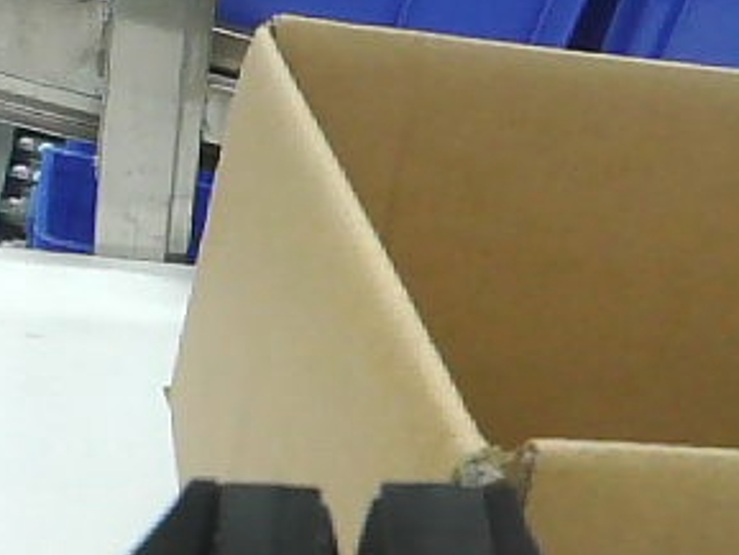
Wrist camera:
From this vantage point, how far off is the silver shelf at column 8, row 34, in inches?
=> roughly 30.5in
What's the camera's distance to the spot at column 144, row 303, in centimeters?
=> roughly 73.8cm
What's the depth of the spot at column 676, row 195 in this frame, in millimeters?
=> roughly 465mm
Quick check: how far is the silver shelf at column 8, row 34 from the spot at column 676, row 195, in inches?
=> roughly 18.5in
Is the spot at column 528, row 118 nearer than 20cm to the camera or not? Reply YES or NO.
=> NO
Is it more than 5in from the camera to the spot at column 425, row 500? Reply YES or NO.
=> NO
